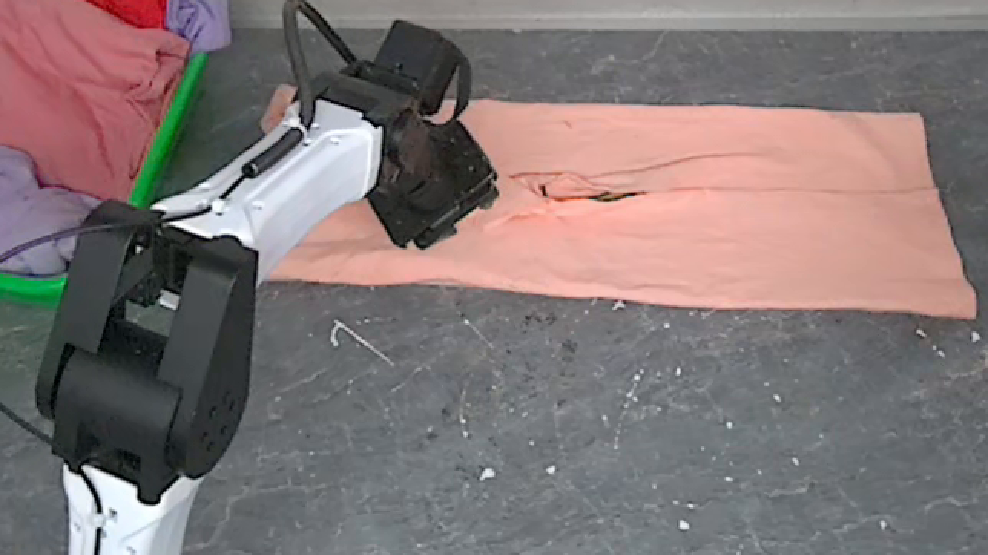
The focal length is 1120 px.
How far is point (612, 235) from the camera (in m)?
1.053
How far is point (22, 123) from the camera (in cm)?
106.1
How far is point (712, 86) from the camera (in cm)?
118.5
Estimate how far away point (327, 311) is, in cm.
101.0
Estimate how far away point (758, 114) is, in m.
1.147
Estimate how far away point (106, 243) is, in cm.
57.1
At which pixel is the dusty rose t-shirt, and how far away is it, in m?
(79, 89), 1.070 m
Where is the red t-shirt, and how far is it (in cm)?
(146, 3), 107.7 cm
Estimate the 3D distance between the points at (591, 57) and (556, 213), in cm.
22.2
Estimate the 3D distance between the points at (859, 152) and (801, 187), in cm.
8.0
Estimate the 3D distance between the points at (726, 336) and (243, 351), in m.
0.534
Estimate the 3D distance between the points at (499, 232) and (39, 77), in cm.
46.6
